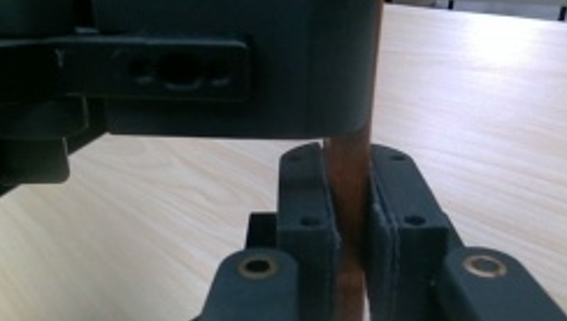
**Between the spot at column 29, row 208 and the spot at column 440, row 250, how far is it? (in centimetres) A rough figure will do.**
I get 43 cm.

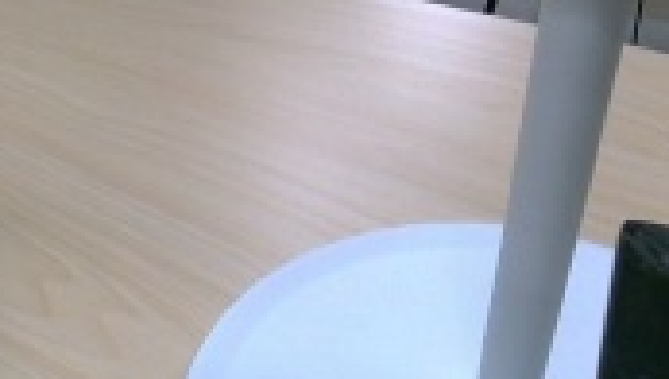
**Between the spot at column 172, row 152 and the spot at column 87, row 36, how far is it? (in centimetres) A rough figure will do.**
I get 17 cm.

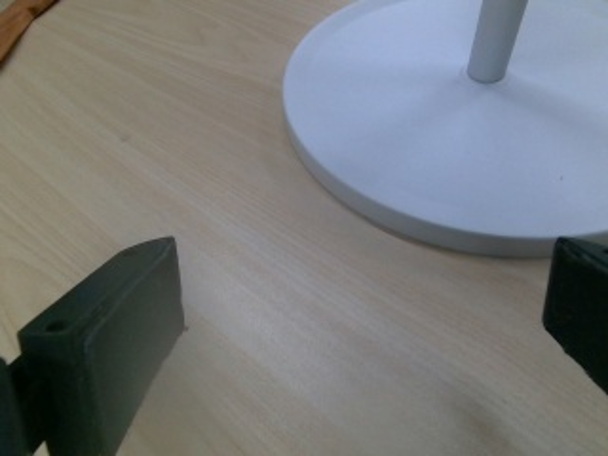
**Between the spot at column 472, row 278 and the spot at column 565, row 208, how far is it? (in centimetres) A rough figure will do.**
I get 4 cm.

